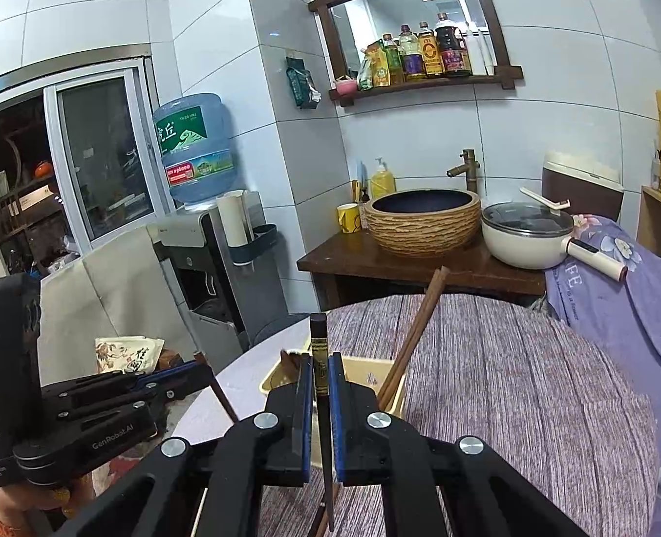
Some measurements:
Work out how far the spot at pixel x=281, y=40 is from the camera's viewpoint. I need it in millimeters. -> Around 872 mm.
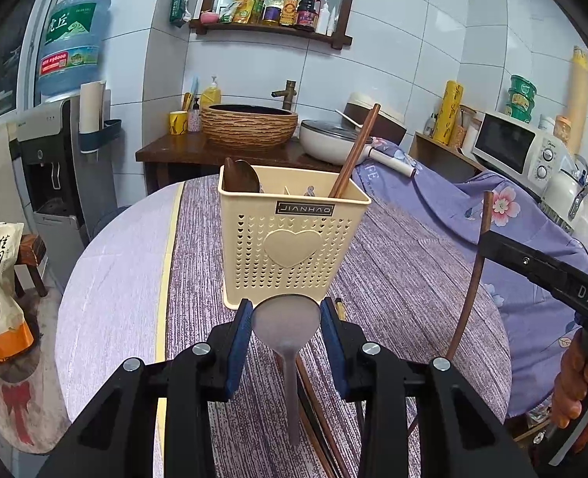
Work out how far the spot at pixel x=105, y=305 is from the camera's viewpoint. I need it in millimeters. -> Around 226 mm.
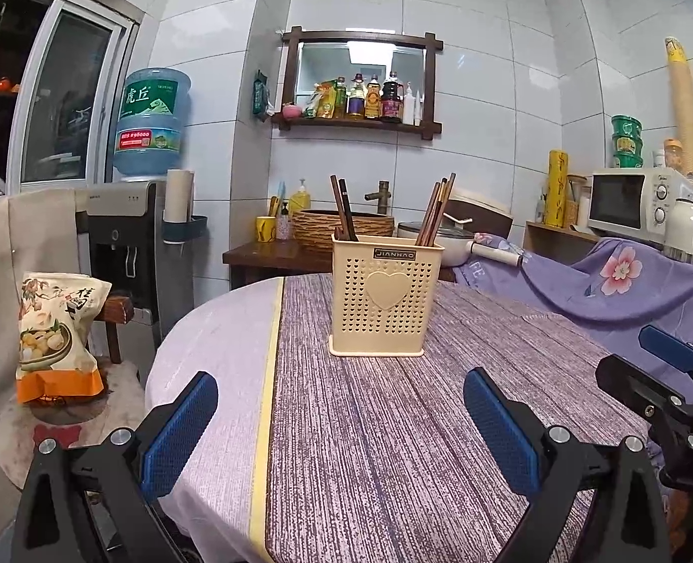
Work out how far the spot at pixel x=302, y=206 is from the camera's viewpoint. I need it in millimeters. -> Around 1343 mm.
